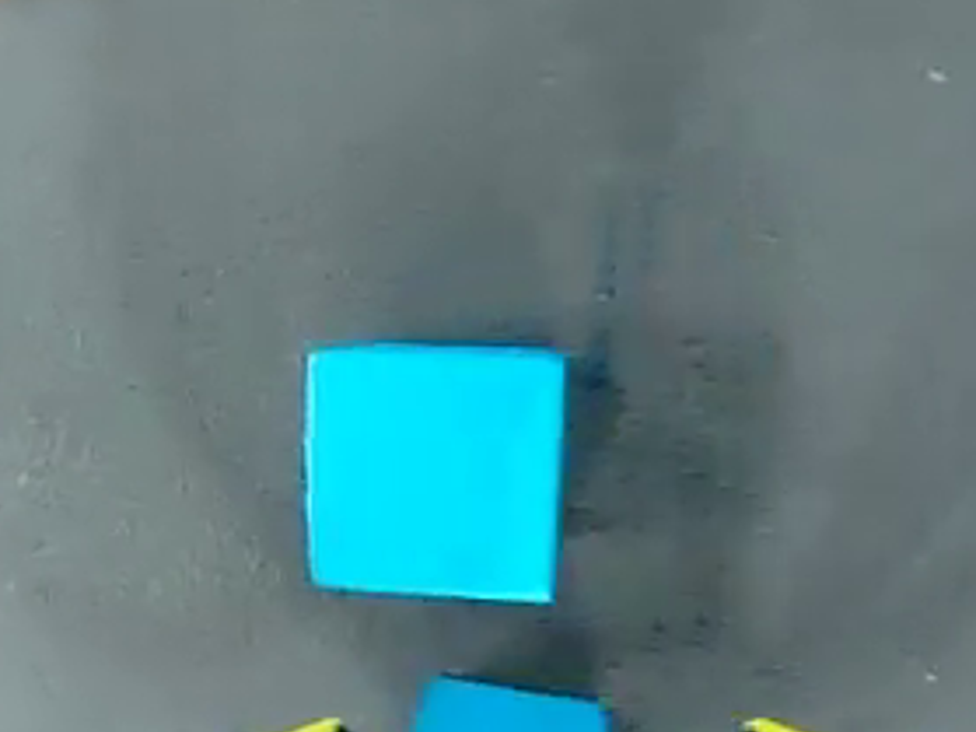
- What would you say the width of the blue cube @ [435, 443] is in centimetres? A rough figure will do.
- 3 centimetres
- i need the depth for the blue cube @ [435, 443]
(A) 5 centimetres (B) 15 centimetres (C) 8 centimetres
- (C)
